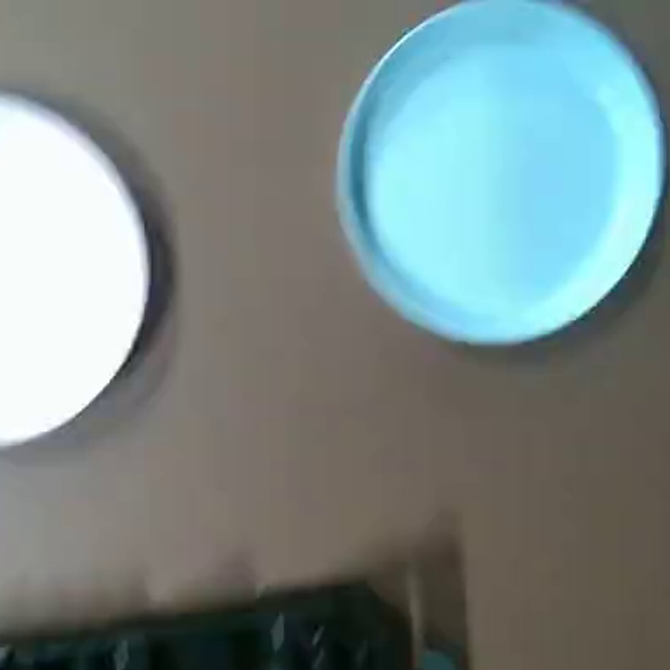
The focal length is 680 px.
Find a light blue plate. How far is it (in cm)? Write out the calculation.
Location: (502, 166)
Opposite edges: (338, 171), (663, 171)
Size in the image = 663 - 338 = 325 px
True size ≈ 19.0 cm
Depth = focal length · true size / size in the image = 680 · 19.0 / 325 = 39.8 cm
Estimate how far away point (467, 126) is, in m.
0.382
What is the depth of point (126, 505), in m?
0.402
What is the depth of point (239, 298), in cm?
38.9
